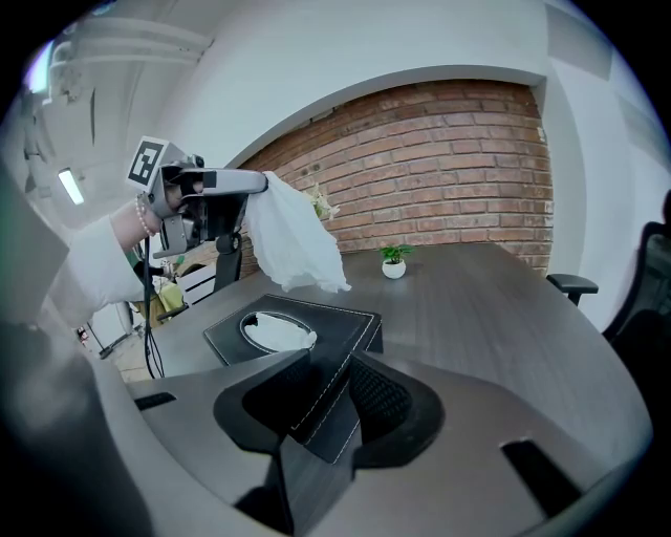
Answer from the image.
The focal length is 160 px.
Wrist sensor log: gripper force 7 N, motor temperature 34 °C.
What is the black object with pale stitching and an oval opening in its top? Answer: It is a tissue box.
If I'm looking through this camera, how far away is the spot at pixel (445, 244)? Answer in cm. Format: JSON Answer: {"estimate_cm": 57.4}
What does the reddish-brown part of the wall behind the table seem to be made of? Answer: It seems to be made of bricks.
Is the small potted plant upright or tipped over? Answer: The small potted plant is upright.
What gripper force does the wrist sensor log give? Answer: The log gives a gripper force of 7 N.
